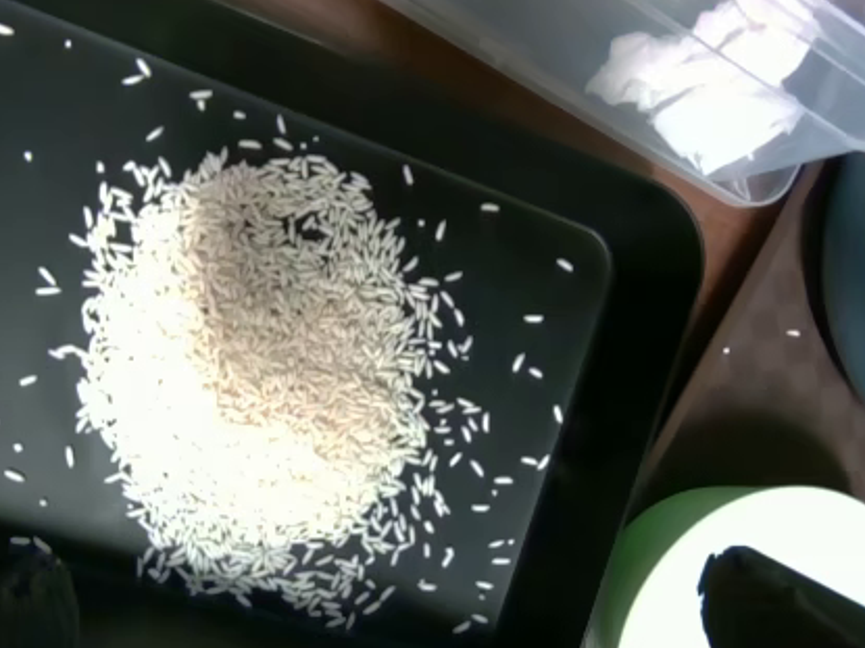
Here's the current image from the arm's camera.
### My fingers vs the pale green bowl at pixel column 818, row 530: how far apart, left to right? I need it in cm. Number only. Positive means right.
15.5

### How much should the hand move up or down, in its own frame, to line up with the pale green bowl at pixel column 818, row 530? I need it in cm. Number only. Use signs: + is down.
9.1

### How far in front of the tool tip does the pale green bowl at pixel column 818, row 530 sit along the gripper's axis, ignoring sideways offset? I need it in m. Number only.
0.116

